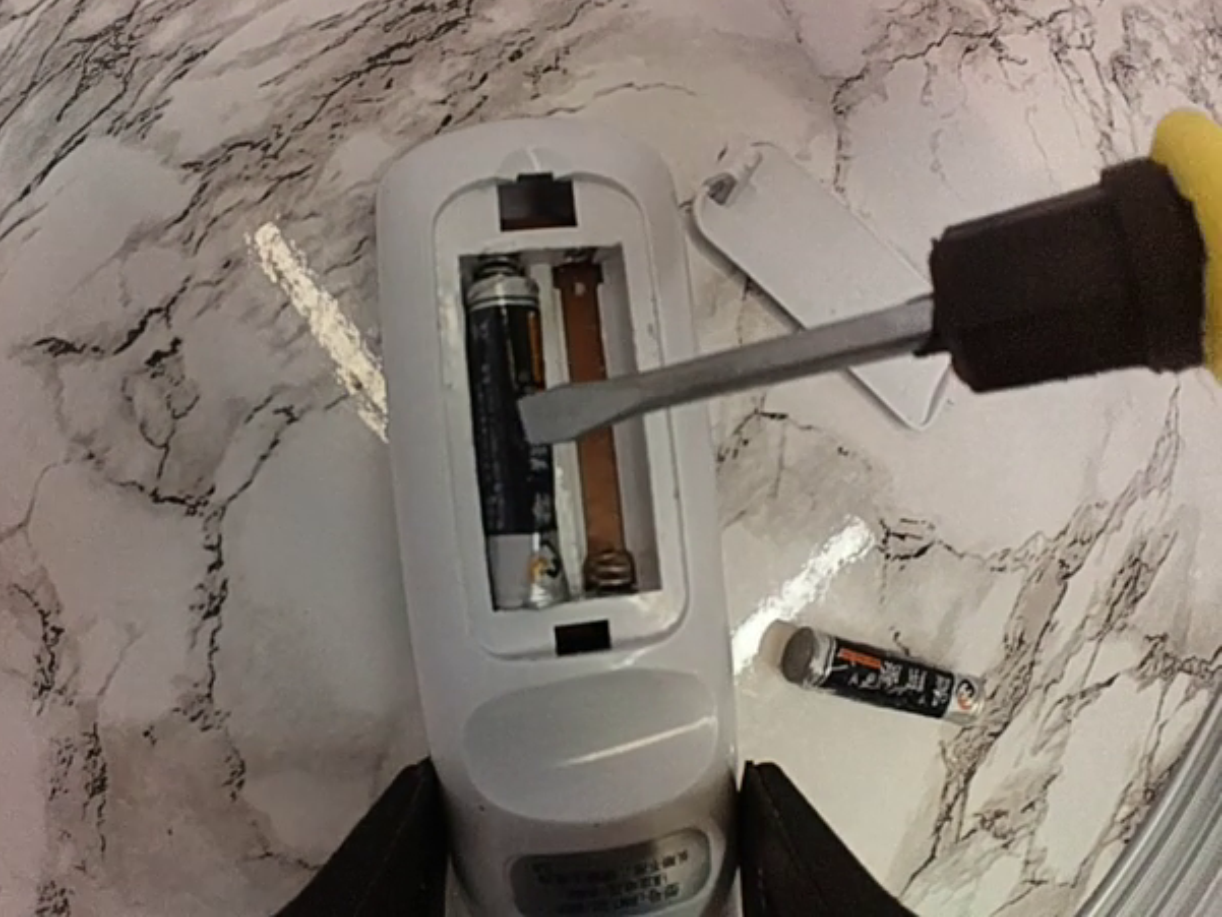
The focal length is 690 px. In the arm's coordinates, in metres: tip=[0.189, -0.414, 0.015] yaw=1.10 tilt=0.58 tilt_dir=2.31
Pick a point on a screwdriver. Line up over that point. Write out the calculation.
Screwdriver: at (1096, 277)
Where the gripper would land: (591, 800)
Offset right in the image ≈ 0.017 m
Offset up in the image ≈ 0.055 m
Image right, in the arm's axes = (cos(yaw), sin(yaw)) = (cos(1.10), sin(1.10)) = (0.454, 0.891)
Image up, in the arm's axes = (-sin(yaw), cos(yaw)) = (-0.891, 0.454)
Move = offset right · image right + offset up · image up = 0.017 · (0.454, 0.891) + 0.055 · (-0.891, 0.454) = (-0.041, 0.040) m
New position = tip + move = (0.189, -0.414) + (-0.041, 0.040) = (0.148, -0.374) m
Length of the move = √((-0.041)² + 0.040²) = 0.057 m
Already lined up (within 0.02 m)? 0.057 ≥ 0.02, so no
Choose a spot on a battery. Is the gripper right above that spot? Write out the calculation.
Battery: at (822, 661)
Where the gripper would land: (591, 800)
Offset right in the image ≈ 0.038 m
Offset up in the image ≈ 0.018 m
Image right, in the arm's axes = (cos(yaw), sin(yaw)) = (cos(1.10), sin(1.10)) = (0.454, 0.891)
Image up, in the arm's axes = (-sin(yaw), cos(yaw)) = (-0.891, 0.454)
Move = offset right · image right + offset up · image up = 0.038 · (0.454, 0.891) + 0.018 · (-0.891, 0.454) = (0.001, 0.042) m
New position = tip + move = (0.189, -0.414) + (0.001, 0.042) = (0.190, -0.372) m
Length of the move = √(0.001² + 0.042²) = 0.042 m
Lined up (within 0.02 m)? 0.042 ≥ 0.02, so no
